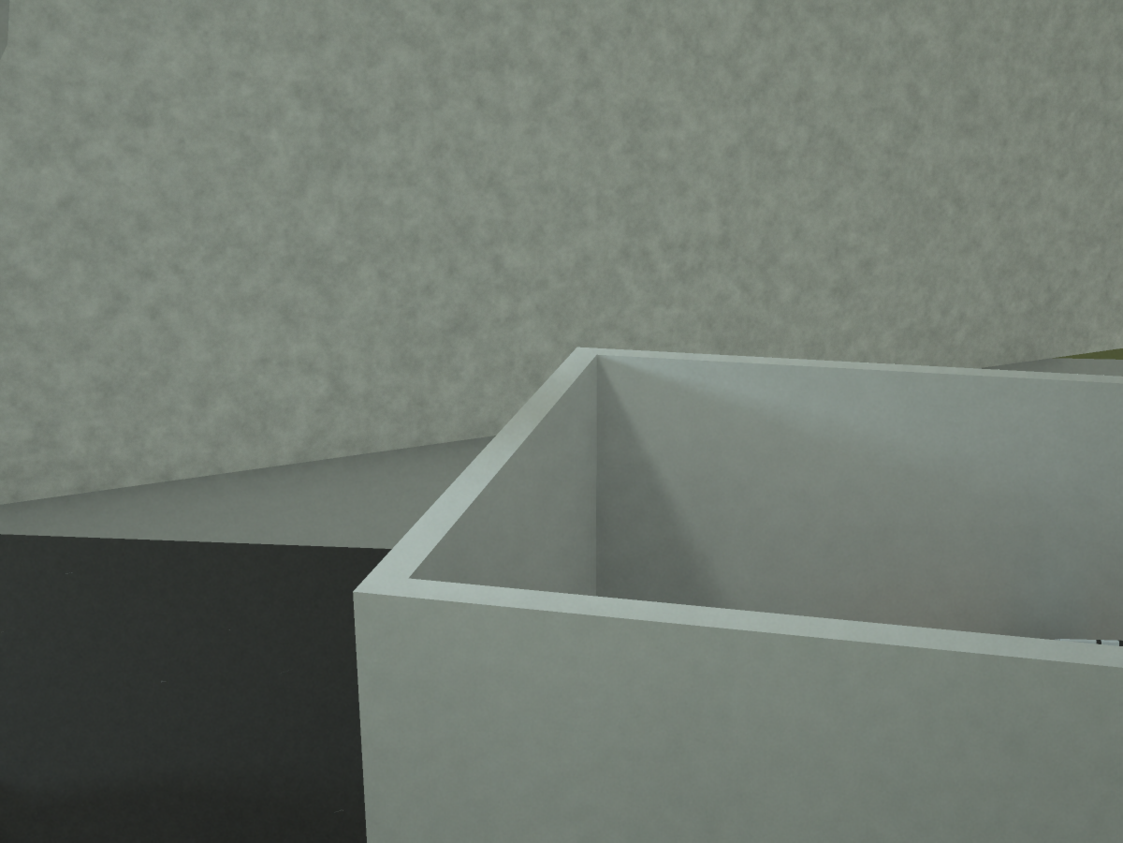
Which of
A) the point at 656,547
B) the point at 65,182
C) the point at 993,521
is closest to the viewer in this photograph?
the point at 993,521

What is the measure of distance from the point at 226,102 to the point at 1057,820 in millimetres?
3587

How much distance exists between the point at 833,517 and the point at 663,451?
0.09 meters

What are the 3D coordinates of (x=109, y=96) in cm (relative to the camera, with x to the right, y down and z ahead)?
(-118.3, -85.2, 353.4)

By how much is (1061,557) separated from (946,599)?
0.188ft

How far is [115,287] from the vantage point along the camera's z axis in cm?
367.1

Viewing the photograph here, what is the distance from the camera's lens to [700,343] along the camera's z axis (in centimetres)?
448.4

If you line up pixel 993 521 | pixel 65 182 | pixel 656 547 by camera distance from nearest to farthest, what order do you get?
pixel 993 521 < pixel 656 547 < pixel 65 182

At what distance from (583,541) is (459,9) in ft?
11.26

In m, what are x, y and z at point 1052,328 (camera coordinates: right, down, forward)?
(1.858, -0.352, 5.106)

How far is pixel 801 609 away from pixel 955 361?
14.739 ft

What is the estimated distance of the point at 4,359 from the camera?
3604 mm

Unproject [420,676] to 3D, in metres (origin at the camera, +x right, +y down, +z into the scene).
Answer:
(-0.042, 0.076, 0.402)

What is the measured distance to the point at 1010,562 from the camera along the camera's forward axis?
645 mm

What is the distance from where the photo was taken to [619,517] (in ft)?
2.25

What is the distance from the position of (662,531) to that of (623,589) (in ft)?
0.13

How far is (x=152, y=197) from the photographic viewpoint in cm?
364.6

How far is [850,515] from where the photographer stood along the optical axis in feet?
2.15

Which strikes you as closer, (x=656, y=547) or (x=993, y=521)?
(x=993, y=521)

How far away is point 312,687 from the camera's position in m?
0.80

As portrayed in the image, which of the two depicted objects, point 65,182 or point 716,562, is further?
point 65,182

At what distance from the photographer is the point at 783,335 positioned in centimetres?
461.3
